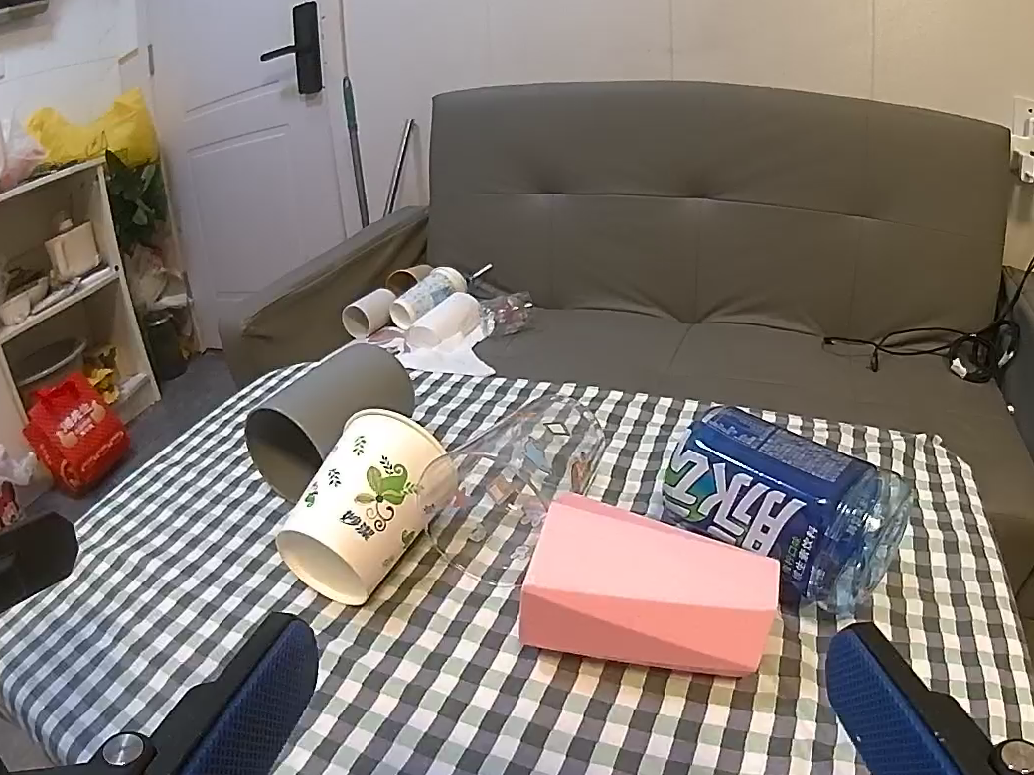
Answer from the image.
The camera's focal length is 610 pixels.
### Suppose a fan blew on the white paper cup at <357, 519> from the side that faces the centre of the picture. Which way would it get pushed, left or right?
Left

### With pixel rows counted downward from the top edge, which has the larger row number, the white paper cup at <357, 519> or the grey cup at <363, 380>?
The white paper cup

### If you slide a sheet of paper down over the printed photo from its top edge, which of the white paper cup at <357, 519> or the grey cup at <363, 380> gets hidden first?
The grey cup

